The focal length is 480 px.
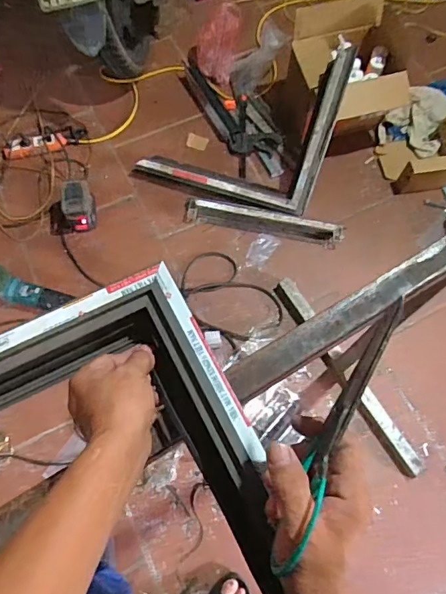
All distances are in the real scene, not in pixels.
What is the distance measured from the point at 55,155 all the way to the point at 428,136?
1.249 meters

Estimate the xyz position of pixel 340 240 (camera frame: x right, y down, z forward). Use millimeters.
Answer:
(367, -176, 1494)

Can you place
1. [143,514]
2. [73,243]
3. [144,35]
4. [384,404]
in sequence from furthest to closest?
[144,35] → [73,243] → [384,404] → [143,514]

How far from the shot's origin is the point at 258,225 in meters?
1.514

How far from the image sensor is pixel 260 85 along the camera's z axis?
169.6 cm

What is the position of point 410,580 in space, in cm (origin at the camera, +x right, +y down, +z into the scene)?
(46.4, 70.4, 118.8)

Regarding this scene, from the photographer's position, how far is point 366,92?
1.530 m

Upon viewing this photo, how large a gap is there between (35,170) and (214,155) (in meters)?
0.596

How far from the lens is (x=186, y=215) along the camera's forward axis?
152.3cm

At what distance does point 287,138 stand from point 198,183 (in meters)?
0.355

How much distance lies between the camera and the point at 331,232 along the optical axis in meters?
1.468

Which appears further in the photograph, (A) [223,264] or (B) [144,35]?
(B) [144,35]

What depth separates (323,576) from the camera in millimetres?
327

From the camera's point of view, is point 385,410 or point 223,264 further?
point 223,264

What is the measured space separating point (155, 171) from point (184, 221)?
19.8cm

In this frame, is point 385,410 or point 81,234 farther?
point 81,234

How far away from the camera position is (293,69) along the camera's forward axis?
5.124 feet

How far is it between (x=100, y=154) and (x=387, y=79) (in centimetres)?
95.6

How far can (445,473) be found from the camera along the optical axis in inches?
49.99

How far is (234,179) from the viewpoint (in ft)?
5.162

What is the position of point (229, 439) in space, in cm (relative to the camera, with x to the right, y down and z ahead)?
(0.6, 12.9, 43.4)

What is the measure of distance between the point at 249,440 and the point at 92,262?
1151 millimetres

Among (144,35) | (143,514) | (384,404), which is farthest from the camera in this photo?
(144,35)
